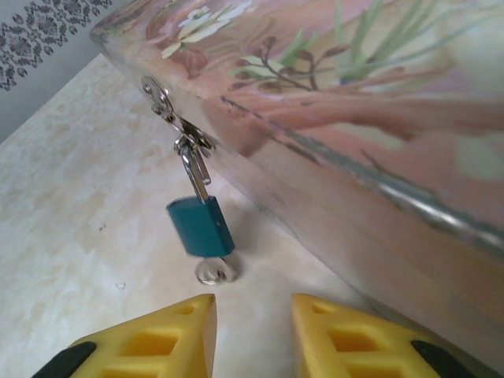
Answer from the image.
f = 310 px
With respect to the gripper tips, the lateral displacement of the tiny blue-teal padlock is 2.2 centimeters left.
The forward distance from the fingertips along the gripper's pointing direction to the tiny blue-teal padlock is 3.7 centimeters.
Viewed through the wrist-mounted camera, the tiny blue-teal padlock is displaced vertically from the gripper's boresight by 1.1 centimeters up.
